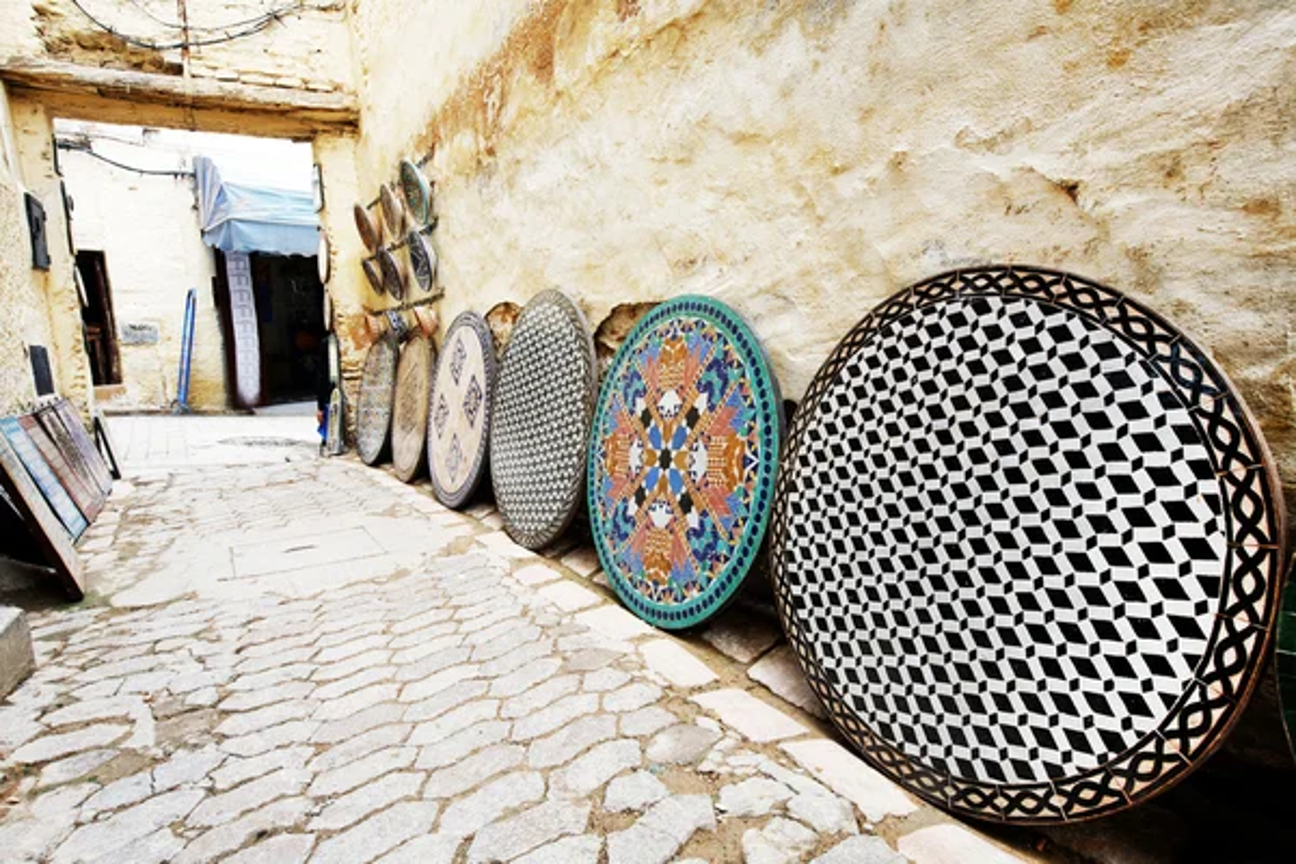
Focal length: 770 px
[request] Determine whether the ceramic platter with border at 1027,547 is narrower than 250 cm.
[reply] Yep
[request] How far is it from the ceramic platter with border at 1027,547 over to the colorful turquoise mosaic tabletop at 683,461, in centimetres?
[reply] 107.1 cm
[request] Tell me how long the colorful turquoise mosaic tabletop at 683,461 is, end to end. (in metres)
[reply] 1.067 m
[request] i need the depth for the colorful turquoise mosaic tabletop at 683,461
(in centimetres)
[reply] 248.6 cm
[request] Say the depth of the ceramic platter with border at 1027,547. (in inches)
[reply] 68.1 in
